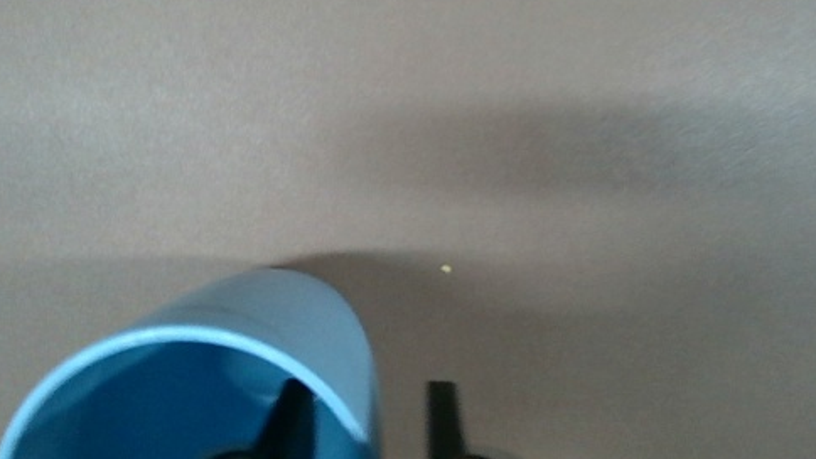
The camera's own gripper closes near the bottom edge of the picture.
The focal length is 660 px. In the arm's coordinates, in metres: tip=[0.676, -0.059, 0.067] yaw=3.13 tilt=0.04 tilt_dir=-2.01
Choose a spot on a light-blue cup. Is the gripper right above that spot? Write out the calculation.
Light-blue cup: at (187, 434)
Going straight down, the gripper lands at: (368, 445)
Offset right in the image ~ -0.056 m
Offset up in the image ~ -0.008 m
Image right, in the arm's axes = (cos(yaw), sin(yaw)) = (cos(3.13), sin(3.13)) = (-1.000, 0.012)
Image up, in the arm's axes = (-sin(yaw), cos(yaw)) = (-0.012, -1.000)
Move = offset right * image right + offset up * image up = -0.056 * (-1.000, 0.012) + (-0.008) * (-0.012, -1.000) = (0.056, 0.007) m
New position = tip + move = (0.676, -0.059) + (0.056, 0.007) = (0.732, -0.052) m
Length of the move = sqrt(0.056**2 + 0.007**2) = 0.056 m
Lined up (within 0.02 m)? 0.056 >= 0.02, so no
